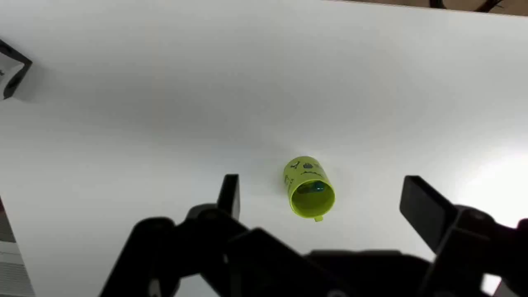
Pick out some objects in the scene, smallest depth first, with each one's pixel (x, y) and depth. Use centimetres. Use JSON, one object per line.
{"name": "teal object", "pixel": [316, 186], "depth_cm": 56.8}
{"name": "green cup", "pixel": [310, 194], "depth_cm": 60.0}

